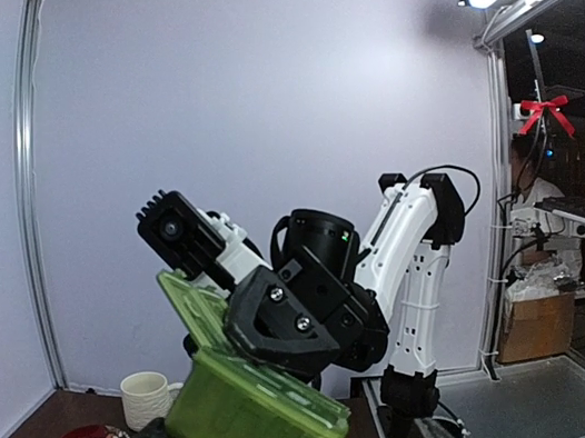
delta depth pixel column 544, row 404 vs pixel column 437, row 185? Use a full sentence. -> Pixel column 544, row 404 is farther from the camera than pixel column 437, row 185 by 12.4 centimeters.
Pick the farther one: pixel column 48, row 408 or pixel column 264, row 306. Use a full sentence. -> Comparing pixel column 264, row 306 and pixel column 48, row 408, the more distant object is pixel column 48, row 408.
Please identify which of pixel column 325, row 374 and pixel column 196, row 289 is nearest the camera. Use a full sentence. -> When pixel column 325, row 374 and pixel column 196, row 289 are compared by distance to the camera, the closer is pixel column 196, row 289.
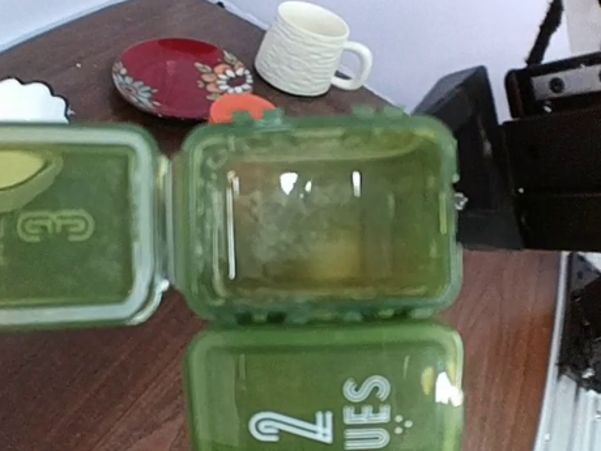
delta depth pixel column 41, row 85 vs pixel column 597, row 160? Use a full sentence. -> Pixel column 41, row 85 is farther from the camera than pixel column 597, row 160 by 22.0 centimeters.
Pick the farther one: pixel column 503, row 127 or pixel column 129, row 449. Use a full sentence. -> Comparing pixel column 129, row 449 and pixel column 503, row 127, the more distant object is pixel column 129, row 449.
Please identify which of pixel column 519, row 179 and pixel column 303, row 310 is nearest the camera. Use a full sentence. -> When pixel column 519, row 179 and pixel column 303, row 310 are compared by distance to the camera, the closer is pixel column 303, row 310.
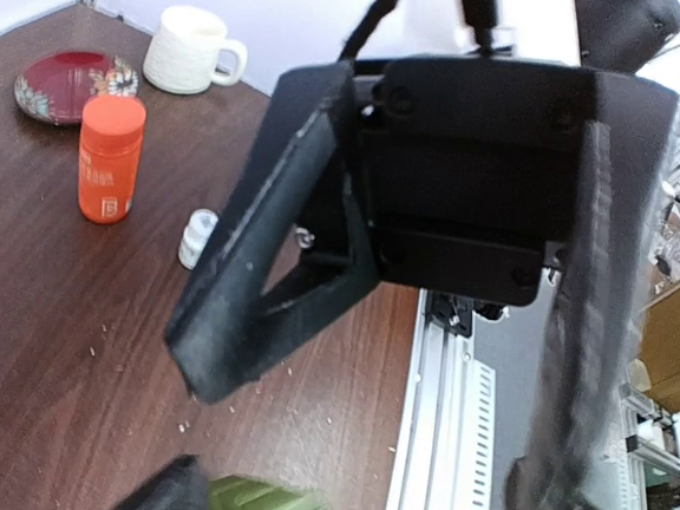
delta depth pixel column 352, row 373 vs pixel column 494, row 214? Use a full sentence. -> Pixel column 352, row 373 is farther from the camera than pixel column 494, row 214 by 26.3 centimeters.
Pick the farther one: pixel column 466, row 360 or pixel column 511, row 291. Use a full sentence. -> Comparing pixel column 511, row 291 and pixel column 466, row 360, the more distant object is pixel column 466, row 360.
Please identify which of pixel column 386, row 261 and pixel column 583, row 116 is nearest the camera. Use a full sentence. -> When pixel column 386, row 261 and pixel column 583, row 116 are compared by distance to the camera, the closer is pixel column 583, row 116.
